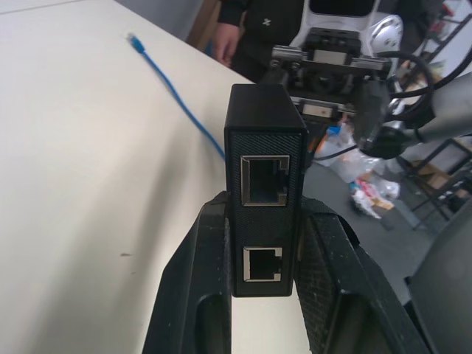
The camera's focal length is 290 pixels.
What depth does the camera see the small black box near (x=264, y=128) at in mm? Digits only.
74
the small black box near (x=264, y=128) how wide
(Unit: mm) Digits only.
20
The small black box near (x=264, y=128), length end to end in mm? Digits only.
72
